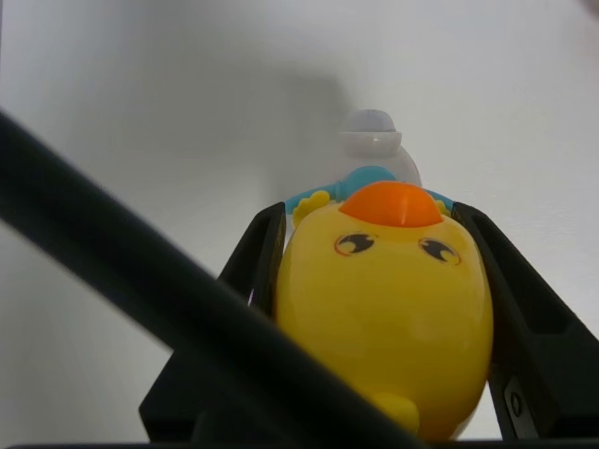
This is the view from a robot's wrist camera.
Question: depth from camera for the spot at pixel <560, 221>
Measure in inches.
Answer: 8 inches.

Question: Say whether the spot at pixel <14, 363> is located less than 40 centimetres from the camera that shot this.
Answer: Yes.

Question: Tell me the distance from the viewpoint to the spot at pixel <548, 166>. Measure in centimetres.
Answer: 20 centimetres.

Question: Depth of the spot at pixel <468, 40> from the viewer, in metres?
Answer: 0.20 metres.

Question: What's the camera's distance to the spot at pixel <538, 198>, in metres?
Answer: 0.20 metres.

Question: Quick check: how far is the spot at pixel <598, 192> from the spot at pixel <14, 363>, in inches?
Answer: 14 inches.

